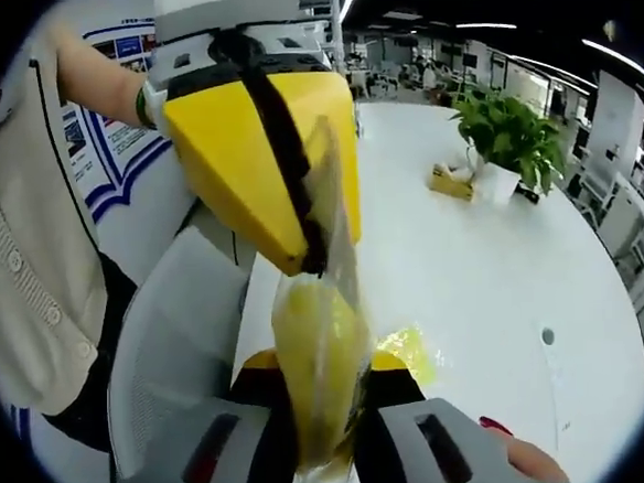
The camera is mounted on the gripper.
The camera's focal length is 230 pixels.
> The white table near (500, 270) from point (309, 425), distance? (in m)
Roughly 0.521 m.
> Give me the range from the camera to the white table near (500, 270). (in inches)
Close to 15.7 in.
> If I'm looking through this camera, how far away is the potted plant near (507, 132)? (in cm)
38.3 cm.
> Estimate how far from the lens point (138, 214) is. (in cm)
That's 131.3 cm.
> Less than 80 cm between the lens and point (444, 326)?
yep
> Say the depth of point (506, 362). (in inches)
About 10.5 in.
